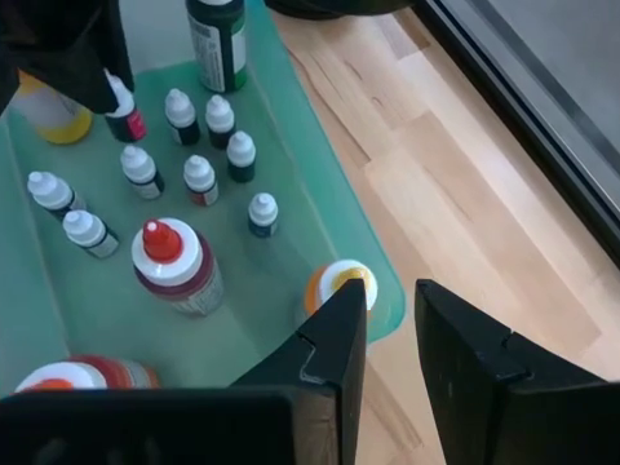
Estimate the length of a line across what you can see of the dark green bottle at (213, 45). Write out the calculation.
True size ≈ 3.2 cm
Endpoints: (194, 46), (245, 45)
Size in pixels = √((245 − 194)² + (46 − 45)²) = 51 px
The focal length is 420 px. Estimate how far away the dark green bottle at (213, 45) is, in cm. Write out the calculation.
Distance from the camera = focal length × true size ÷ size in pixels = 420 × 3.2 ÷ 51 = 26.4 cm
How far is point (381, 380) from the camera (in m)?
0.273
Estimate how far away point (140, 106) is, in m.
0.298
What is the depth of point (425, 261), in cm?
30.8
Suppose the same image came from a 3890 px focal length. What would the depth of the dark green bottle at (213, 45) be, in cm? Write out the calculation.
Distance from the camera = focal length × true size ÷ size in pixels = 3890 × 3.2 ÷ 51 = 244.1 cm
